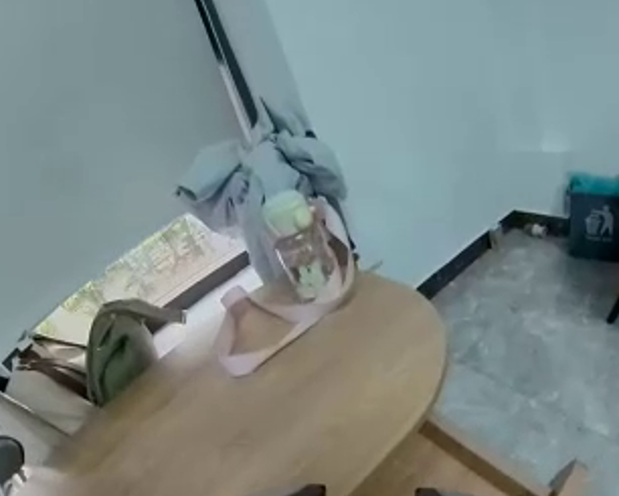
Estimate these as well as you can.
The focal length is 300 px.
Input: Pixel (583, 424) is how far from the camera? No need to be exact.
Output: ~454 mm
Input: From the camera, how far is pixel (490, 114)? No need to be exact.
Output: ~1105 mm
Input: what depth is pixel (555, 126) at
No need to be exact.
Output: ~1044 mm
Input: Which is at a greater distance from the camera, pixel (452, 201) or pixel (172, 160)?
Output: pixel (452, 201)
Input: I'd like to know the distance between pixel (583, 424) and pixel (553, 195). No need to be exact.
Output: ~1051 mm
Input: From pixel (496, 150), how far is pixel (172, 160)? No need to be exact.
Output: ~1193 mm
